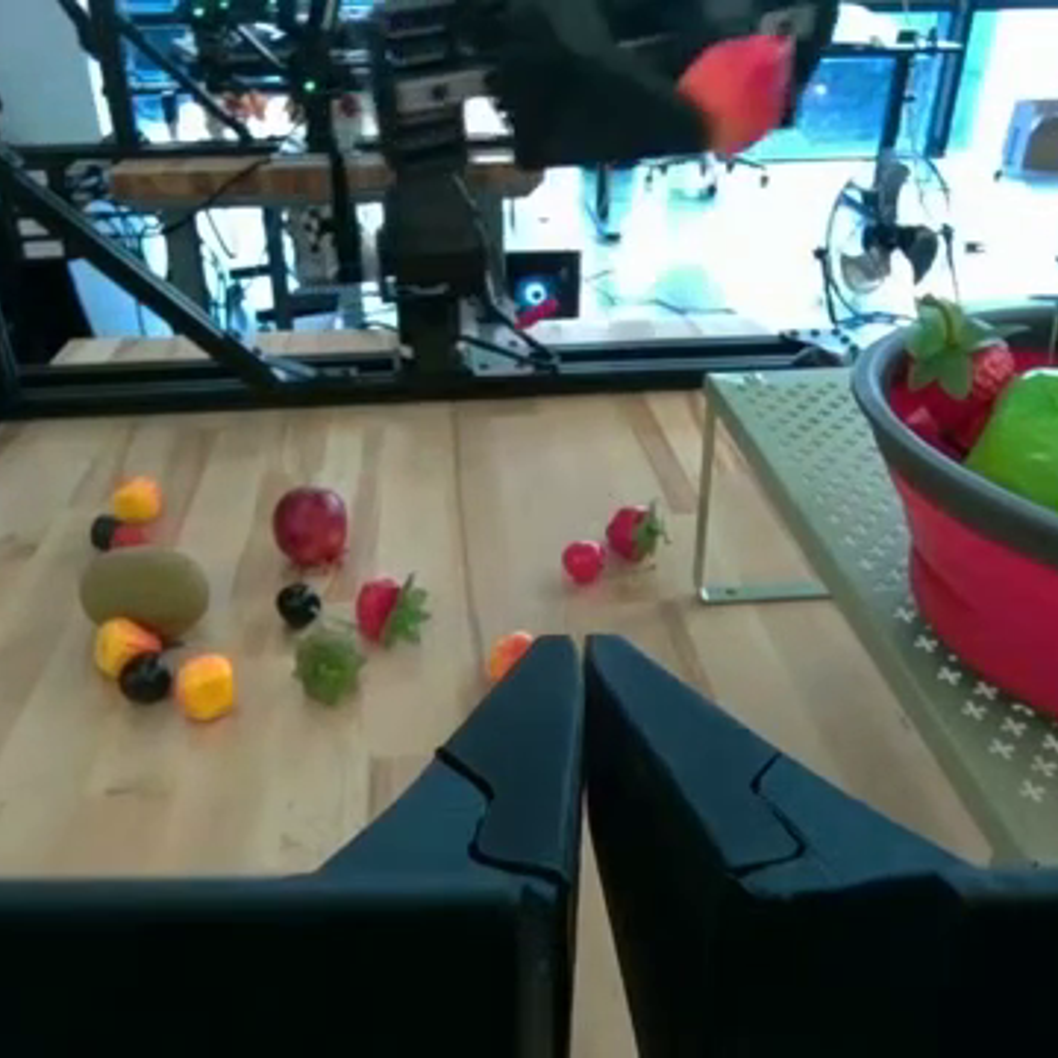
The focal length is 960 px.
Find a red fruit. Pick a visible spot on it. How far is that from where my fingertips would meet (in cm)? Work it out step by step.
Where the fingertips would meet: at (603, 691), depth: about 10.9 cm
Red fruit: at (310, 515), depth: about 58.2 cm
Forward = object depth - fingertip depth = 58.2 - 10.9 = 47.3 cm
Right of the fingertips: about -13.2 cm
Down from the fingertips: about -2.6 cm
Distance = sqrt(forward^2 + right^2 + down^2) = sqrt(47.3^2 + (-13.2)^2 + (-2.6)^2) = 49.2 cm
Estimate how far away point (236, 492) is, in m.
0.676
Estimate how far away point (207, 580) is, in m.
0.532
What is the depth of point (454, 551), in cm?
60.9
